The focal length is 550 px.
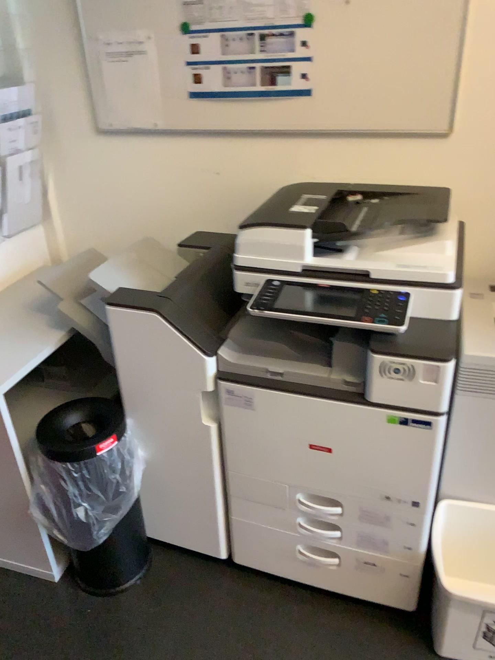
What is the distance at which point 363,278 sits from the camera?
1.38 metres

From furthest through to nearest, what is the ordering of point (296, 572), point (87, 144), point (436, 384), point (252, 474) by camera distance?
point (87, 144) → point (296, 572) → point (252, 474) → point (436, 384)

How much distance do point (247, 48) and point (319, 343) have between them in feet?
3.08

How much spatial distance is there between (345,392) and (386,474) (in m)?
0.25

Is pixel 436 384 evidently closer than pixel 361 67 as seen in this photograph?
Yes

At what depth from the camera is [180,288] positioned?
61.3 inches

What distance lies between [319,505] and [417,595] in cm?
50

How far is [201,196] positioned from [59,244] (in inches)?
26.2

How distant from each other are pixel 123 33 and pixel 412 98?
95cm

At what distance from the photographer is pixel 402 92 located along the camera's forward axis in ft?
5.27

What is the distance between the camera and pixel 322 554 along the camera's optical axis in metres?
1.63

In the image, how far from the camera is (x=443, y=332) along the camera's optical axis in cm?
125

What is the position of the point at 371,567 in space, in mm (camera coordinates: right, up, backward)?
(363, -710, -1586)

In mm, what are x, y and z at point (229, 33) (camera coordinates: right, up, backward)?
(-52, 886, -1672)

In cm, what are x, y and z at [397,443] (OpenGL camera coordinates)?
(37, -30, -135)

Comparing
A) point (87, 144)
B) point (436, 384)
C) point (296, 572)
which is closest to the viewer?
point (436, 384)

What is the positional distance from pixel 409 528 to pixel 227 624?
64 centimetres

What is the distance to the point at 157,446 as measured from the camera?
167 centimetres

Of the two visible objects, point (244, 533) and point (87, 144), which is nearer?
point (244, 533)

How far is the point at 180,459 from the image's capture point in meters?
1.67

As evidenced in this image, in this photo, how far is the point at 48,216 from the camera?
2.13 metres

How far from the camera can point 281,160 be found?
6.00 ft

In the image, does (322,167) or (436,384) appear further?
(322,167)
